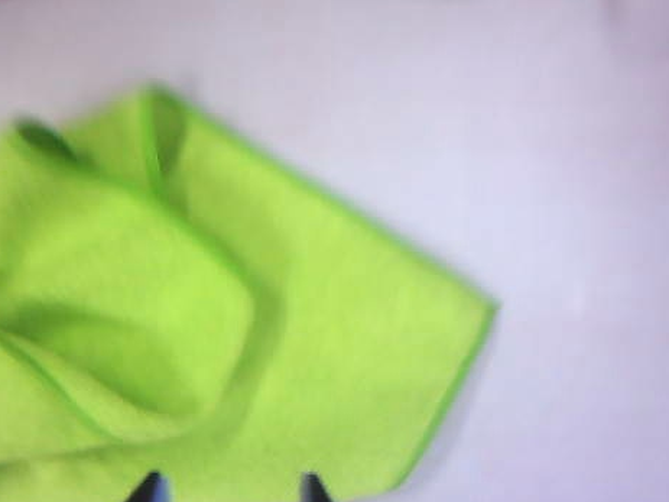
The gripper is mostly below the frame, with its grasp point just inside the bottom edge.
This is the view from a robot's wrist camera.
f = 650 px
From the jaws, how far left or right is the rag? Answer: 1.7 inches left
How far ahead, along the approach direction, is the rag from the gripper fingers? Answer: 5.6 inches
